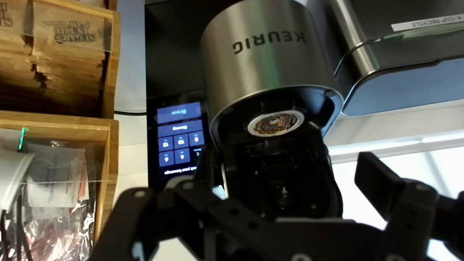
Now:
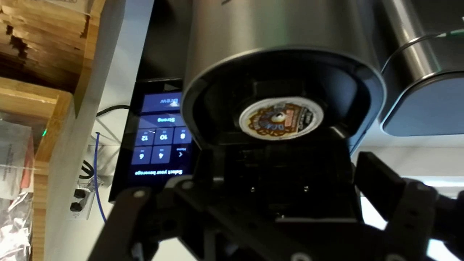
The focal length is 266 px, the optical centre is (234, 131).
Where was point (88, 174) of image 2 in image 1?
hidden
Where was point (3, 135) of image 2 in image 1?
[64, 158]
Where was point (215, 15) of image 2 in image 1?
[230, 61]
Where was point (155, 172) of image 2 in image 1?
[180, 170]
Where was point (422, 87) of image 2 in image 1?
[367, 81]
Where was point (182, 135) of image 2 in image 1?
[196, 139]
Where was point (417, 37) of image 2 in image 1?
[361, 41]
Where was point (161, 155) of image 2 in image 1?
[182, 156]
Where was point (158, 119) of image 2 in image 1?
[173, 128]
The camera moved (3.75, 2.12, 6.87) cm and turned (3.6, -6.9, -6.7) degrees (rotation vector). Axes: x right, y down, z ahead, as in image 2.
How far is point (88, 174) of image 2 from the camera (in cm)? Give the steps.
In image 1: hidden, so can't triangulate
Depth ≈ 79.1 cm
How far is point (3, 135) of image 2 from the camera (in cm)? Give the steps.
In image 1: (64, 158)
Lens distortion: small
Without the rotation = (64, 158) rotated by (-3.6, 6.9, 6.7) degrees = (102, 156)
Disparity in x = 102 - 3 = 99 px
Pixels from centre = 102 - 234 = -132 px
Depth = (focal length · move right - pixels from centre · move ahead) / disparity = (266 · 3.75 - (-132) · 6.87) / 99 = (997.5 - (-906.84)) / 99 = 1904.34 / 99 = 19.2 cm
